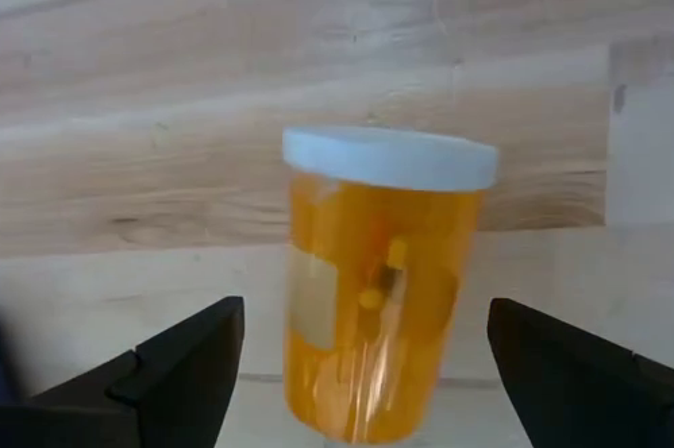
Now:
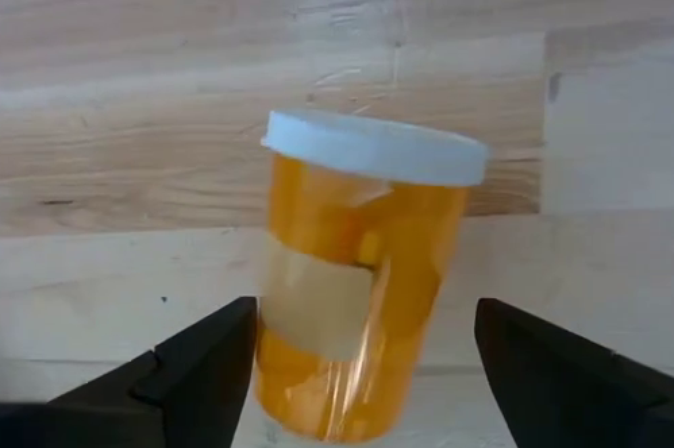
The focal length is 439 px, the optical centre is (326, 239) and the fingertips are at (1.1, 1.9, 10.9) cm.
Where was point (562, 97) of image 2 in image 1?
[628, 109]
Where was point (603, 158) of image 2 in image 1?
[671, 169]
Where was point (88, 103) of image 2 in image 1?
[156, 125]
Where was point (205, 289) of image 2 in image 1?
[265, 301]
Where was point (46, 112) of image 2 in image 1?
[117, 135]
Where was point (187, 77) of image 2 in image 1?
[249, 99]
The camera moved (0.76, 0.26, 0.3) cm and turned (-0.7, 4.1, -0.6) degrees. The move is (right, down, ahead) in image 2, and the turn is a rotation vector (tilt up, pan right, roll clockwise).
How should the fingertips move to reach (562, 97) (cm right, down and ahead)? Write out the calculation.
Same point in image 1: (628, 109)
Lens distortion: small
Corrected for the turn = (628, 109) rotated by (0.7, -4.1, 0.6) degrees = (586, 112)
Shift in x = 586 - 562 = 24 px
Pixels from centre = 586 - 326 = 260 px
Depth = (focal length * move right - pixels from centre * move ahead) / shift = (439 * 0.76 - 260 * 0.3) / 24 = (333.64 - 78) / 24 = 255.64 / 24 = 10.7 cm
Right of the camera = (x - centre x) * depth / focal length = (562 - 326) * 10.7 / 439 = 5.8 cm
Down from the camera = (y - centre y) * depth / focal length = (97 - 239) * 10.7 / 439 = -3.5 cm
Offset = (right, down, depth) - fingertips = (5.8, -3.5, 10.7) - (1.1, 1.9, 10.9) = (4.7, -5.4, -0.2) cm
Between the fingers? no
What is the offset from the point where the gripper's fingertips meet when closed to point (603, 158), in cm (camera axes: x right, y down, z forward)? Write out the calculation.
Same point in image 1: (671, 169)
Lens distortion: small, but there's too little parallax to triangulate reliably
Depth by eye ~ 10.7 cm
Right of the camera = (x - centre x) * depth / focal length = (603 - 326) * 10.7 / 439 = 6.8 cm
Down from the camera = (y - centre y) * depth / focal length = (158 - 239) * 10.7 / 439 = -2.0 cm
Offset = (right, down, depth) - fingertips = (6.8, -2.0, 10.7) - (1.1, 1.9, 10.9) = (5.7, -3.9, -0.2) cm
Between the fingers? no
